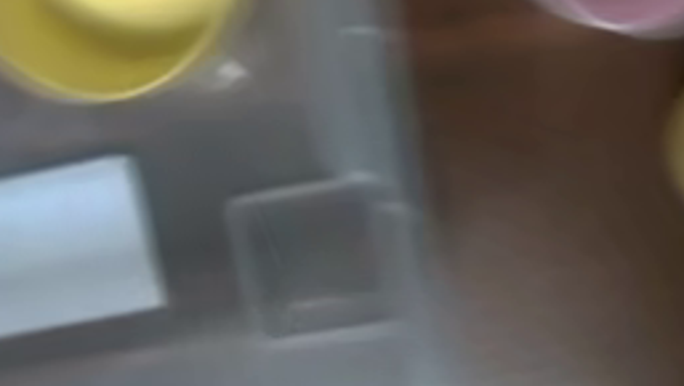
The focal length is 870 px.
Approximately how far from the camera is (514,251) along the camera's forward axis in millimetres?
376

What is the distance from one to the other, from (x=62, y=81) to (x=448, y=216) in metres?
0.168

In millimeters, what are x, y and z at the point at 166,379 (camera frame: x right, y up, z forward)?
(-81, -87, 408)

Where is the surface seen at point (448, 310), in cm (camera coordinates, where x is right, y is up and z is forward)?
(4.8, -5.3, 38.4)

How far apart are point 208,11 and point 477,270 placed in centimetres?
15.8

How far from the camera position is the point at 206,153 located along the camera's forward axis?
392 mm

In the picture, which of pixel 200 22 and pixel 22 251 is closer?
pixel 200 22

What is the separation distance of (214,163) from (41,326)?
0.115 meters

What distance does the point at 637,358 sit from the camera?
37.3 cm

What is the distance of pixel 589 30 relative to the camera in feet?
1.183

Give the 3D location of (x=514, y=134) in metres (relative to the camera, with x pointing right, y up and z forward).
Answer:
(0.075, 0.025, 0.371)

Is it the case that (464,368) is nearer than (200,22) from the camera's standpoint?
No

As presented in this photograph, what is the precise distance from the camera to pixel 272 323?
39.7 cm

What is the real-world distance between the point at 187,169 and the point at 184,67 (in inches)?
2.17

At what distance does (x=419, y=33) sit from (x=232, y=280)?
5.45 inches

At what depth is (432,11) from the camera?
0.371 m

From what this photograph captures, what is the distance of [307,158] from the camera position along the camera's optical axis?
15.16 inches

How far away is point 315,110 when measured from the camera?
15.06 inches

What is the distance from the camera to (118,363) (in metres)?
0.411

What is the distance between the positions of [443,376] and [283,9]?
0.581ft
